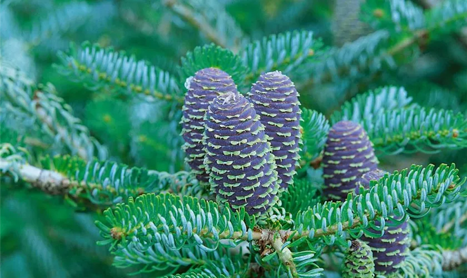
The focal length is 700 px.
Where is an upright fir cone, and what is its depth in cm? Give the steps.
Pixel: (239, 155)
Endpoints: (223, 94), (255, 213)
Apparent span = sqrt((255 - 223)**2 + (213 - 94)**2) = 123 px
True span ~ 5.9 cm
Depth = focal length * true span / apparent span = 700 * 5.9 / 123 = 33.6 cm
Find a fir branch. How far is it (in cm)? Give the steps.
Pixel: (382, 203)
Endpoints: (294, 236), (464, 179)
Apparent span = sqrt((464 - 294)**2 + (236 - 179)**2) = 179 px
True span ~ 8.2 cm
Depth = focal length * true span / apparent span = 700 * 8.2 / 179 = 32.1 cm
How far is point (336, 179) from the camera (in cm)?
37.8
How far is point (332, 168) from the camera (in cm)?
37.9
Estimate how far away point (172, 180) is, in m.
0.402
